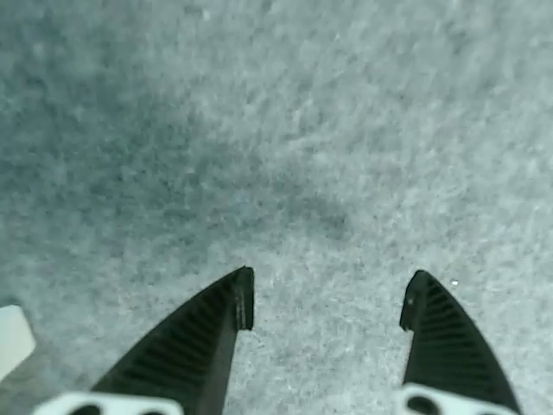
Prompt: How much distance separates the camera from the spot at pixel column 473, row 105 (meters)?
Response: 0.136

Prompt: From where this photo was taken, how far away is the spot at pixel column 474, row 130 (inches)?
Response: 5.4

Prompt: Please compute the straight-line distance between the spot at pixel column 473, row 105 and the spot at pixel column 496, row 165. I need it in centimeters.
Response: 2.3

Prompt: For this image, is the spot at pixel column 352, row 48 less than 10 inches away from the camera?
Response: yes

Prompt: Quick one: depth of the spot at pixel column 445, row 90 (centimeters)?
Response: 13.5

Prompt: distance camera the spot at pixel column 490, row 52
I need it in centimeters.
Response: 13.2

